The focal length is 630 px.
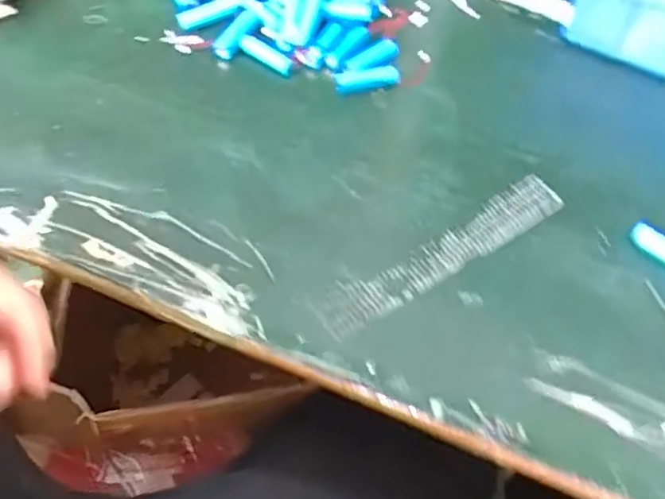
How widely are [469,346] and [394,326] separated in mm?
47

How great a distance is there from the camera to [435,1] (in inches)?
22.63

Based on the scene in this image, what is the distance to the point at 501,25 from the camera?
22.17 inches

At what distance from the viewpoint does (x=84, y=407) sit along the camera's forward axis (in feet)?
1.80

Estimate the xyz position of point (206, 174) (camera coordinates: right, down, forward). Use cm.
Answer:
(-9.4, -5.6, 47.0)

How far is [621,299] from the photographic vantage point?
421 millimetres

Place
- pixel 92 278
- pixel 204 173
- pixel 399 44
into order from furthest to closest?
pixel 399 44, pixel 204 173, pixel 92 278

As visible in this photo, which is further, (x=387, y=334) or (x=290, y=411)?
(x=290, y=411)

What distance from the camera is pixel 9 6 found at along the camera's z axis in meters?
0.54

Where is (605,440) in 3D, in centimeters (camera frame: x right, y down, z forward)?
(15.3, 10.7, 35.3)

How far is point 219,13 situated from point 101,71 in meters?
0.12

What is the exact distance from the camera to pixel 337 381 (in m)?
0.37

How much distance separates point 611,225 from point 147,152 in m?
0.34

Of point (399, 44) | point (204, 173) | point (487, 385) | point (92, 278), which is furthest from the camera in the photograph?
point (399, 44)

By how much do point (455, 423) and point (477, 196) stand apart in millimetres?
175

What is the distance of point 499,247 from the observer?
1.427 ft

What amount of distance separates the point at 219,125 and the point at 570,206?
26.9 centimetres

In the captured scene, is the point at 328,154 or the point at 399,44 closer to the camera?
the point at 328,154

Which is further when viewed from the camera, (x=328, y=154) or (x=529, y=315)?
(x=328, y=154)

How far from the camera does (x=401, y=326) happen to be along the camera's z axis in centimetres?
39.4

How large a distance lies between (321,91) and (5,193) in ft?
0.81

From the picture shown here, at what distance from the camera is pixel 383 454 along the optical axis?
57.6 centimetres

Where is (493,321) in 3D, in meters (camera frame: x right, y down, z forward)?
(0.102, 0.046, 0.401)
